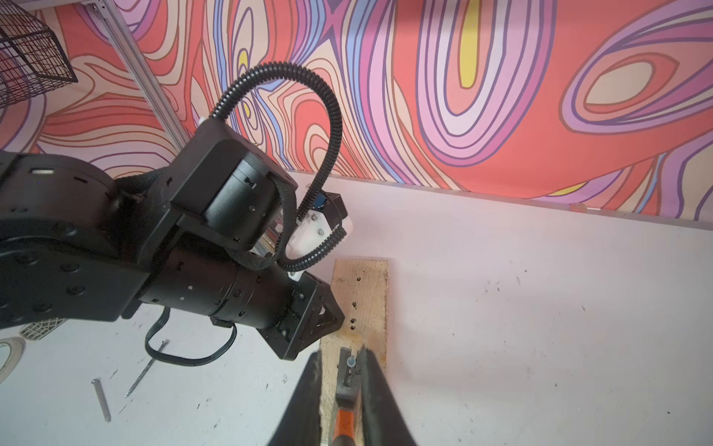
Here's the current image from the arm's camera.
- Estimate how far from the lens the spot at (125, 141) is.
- 0.62 meters.
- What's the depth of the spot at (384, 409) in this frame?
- 0.06 meters.
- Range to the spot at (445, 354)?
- 0.31 meters.
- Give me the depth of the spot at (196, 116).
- 0.68 meters.
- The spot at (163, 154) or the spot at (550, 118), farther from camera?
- The spot at (163, 154).
